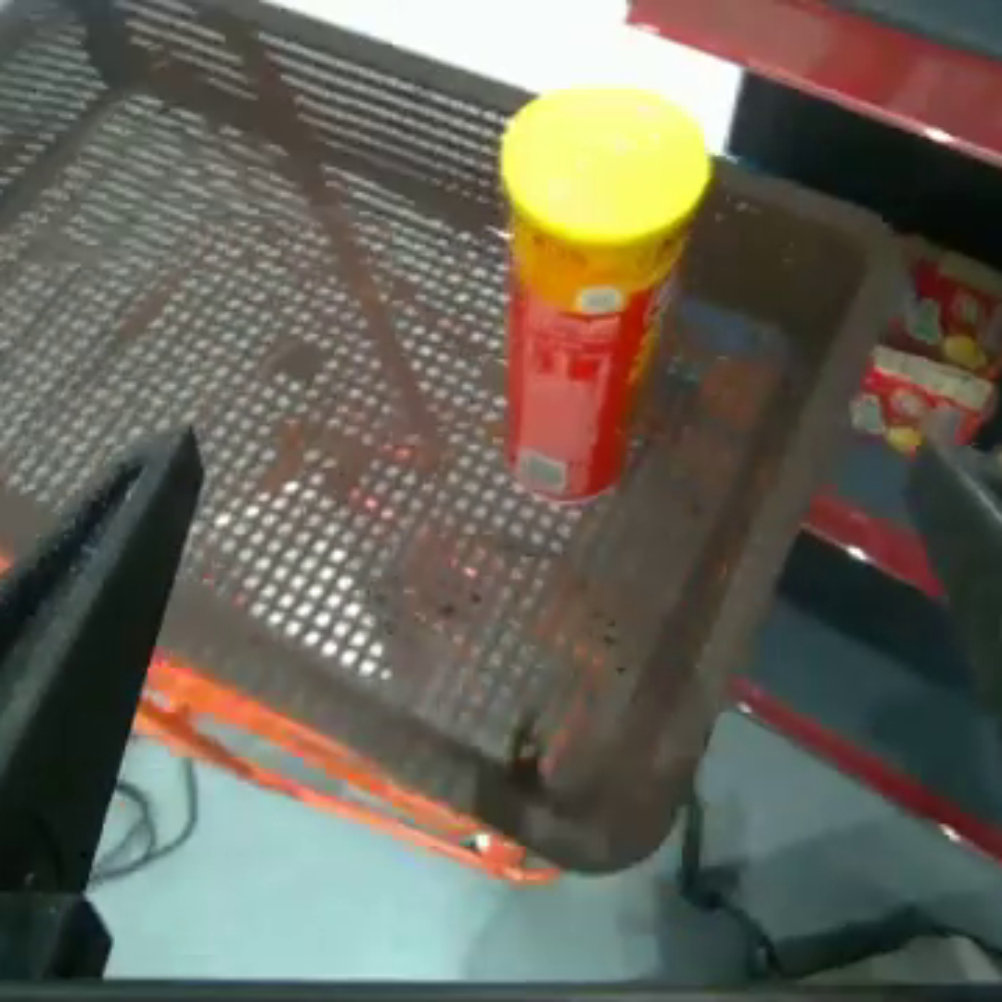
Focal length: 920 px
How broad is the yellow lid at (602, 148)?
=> 7.4 cm
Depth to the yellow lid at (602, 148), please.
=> 33.2 cm
